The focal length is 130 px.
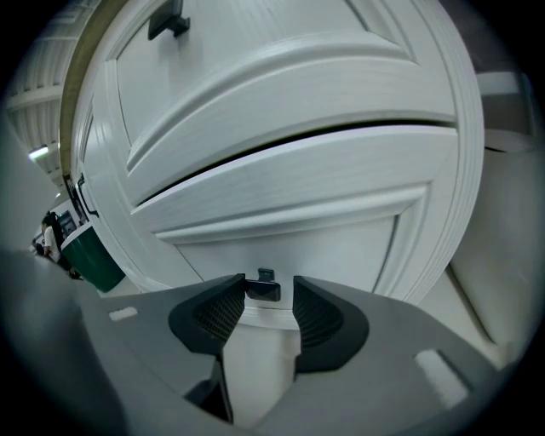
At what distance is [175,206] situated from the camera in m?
0.099

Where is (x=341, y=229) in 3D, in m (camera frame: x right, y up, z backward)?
(0.053, -0.012, -0.090)

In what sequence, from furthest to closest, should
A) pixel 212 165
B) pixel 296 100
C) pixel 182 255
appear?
1. pixel 182 255
2. pixel 212 165
3. pixel 296 100

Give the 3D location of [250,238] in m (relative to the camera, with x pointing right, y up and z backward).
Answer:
(-0.018, -0.021, -0.108)

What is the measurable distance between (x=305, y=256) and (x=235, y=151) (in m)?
0.100

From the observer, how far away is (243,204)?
0.087m

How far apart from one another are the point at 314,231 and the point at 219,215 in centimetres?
7.4

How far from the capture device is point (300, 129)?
6.2cm

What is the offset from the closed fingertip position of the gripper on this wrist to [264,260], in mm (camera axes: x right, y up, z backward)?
(0, 9, -11)

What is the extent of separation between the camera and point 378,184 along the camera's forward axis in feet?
0.213

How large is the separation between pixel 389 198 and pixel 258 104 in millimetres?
99

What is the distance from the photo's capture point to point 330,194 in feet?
0.242

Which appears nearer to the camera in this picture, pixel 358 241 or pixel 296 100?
pixel 296 100

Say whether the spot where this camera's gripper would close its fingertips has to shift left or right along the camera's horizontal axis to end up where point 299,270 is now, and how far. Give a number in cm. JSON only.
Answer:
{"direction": "right", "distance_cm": 3.6}

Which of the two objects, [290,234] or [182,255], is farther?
[182,255]

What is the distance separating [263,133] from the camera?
65 mm

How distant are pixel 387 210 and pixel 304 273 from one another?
0.097 metres

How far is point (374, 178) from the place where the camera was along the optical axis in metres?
0.064

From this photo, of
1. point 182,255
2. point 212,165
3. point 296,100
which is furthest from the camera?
point 182,255

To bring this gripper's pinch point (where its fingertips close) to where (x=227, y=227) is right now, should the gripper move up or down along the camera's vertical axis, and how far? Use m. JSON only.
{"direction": "up", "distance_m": 0.042}

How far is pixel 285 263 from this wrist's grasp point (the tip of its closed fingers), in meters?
0.029

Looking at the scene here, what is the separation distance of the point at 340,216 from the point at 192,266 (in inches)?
7.20

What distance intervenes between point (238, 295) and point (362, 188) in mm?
126

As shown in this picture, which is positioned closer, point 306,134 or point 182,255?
point 306,134

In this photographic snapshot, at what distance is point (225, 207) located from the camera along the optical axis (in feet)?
0.295

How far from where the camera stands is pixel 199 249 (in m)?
0.130

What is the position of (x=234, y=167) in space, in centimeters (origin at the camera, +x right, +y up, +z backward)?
(-2.3, 2.9, -7.5)
